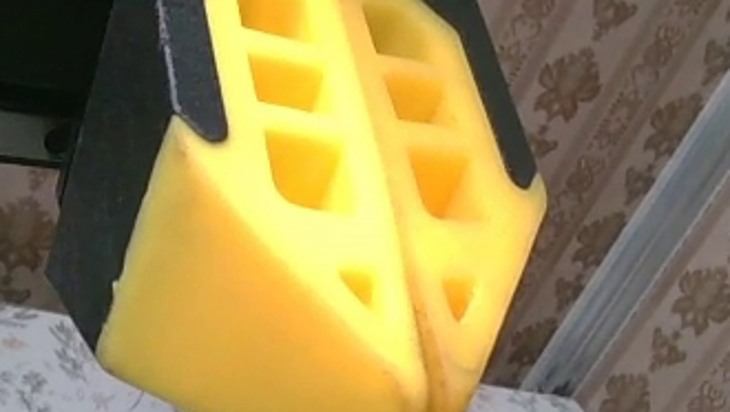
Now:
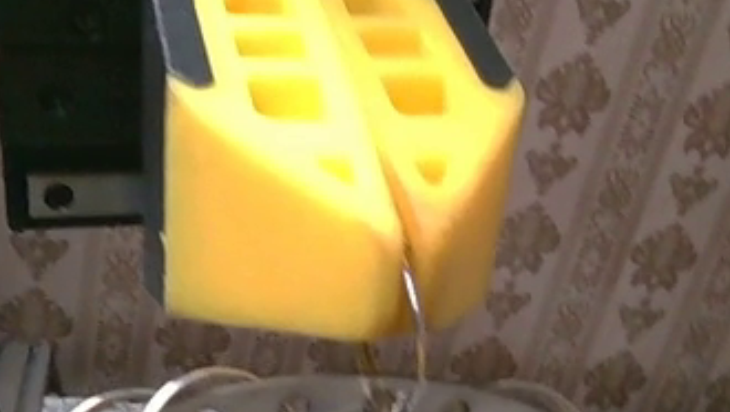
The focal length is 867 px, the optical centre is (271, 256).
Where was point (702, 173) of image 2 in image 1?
[545, 133]
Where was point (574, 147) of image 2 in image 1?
hidden
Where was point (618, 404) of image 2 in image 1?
hidden
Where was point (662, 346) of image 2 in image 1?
hidden
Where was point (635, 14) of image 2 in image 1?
out of view
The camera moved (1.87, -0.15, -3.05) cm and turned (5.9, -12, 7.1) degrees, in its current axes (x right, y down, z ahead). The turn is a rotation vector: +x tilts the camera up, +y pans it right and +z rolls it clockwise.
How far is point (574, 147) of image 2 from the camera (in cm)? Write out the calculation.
Match in image 1: hidden, so can't triangulate
Depth by eye ≈ 74.7 cm
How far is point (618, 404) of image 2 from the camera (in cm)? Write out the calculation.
Match in image 1: hidden, so can't triangulate
Depth by eye ≈ 87.8 cm
